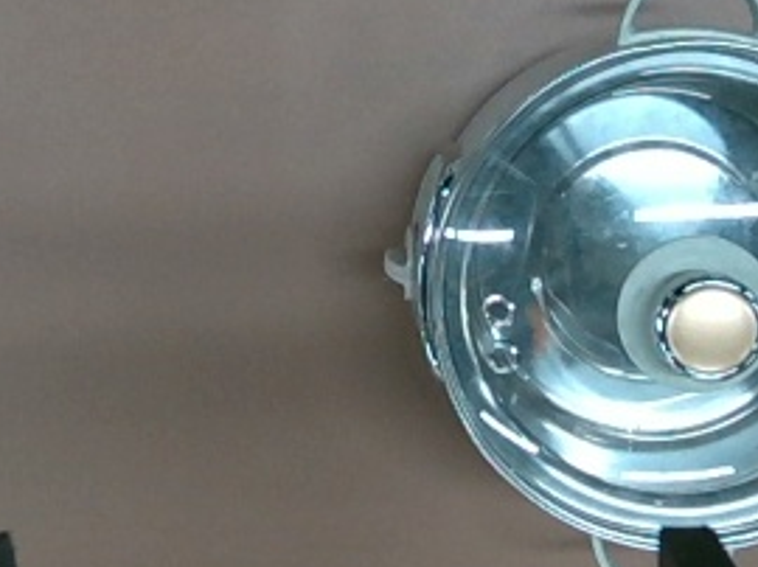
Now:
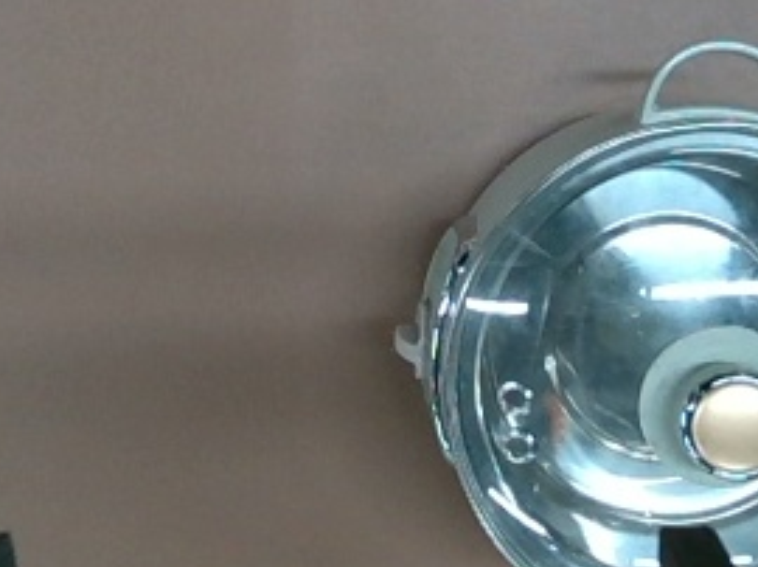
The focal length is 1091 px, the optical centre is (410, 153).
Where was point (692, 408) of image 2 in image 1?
[666, 313]
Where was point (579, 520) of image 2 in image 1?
[563, 434]
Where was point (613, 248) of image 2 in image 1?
[596, 174]
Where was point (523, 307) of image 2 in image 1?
[509, 233]
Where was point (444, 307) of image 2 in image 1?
[430, 228]
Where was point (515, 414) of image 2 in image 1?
[498, 326]
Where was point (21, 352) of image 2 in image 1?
[25, 288]
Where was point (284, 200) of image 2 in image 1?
[277, 136]
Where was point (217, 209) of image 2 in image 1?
[212, 145]
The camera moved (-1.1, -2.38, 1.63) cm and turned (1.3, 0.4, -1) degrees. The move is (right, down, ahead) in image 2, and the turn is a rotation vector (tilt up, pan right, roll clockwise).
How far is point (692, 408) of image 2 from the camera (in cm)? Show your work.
Match in image 1: (666, 313)
Lens distortion: small
Without the rotation = (666, 313) rotated by (-1.3, -0.4, 1) degrees = (656, 342)
Parallax in y = 342 - 408 = -66 px
Pixels from centre = 342 - 153 = 189 px
Depth = (focal length * move down - pixels from centre * move ahead) / parallax = (1091 * (-2.38) - 189 * 1.63) / (-66) = (-2596.58 - 308.07) / (-66) = -2904.65 / (-66) = 44.0 cm
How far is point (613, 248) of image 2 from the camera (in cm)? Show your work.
Match in image 1: (596, 174)
Lens distortion: small
Without the rotation = (596, 174) rotated by (-1.3, -0.4, 1) degrees = (588, 202)
Parallax in y = 202 - 248 = -46 px
Pixels from centre = 202 - 153 = 49 px
Depth = (focal length * move down - pixels from centre * move ahead) / parallax = (1091 * (-2.38) - 49 * 1.63) / (-46) = (-2596.58 - 79.87) / (-46) = -2676.45 / (-46) = 58.2 cm
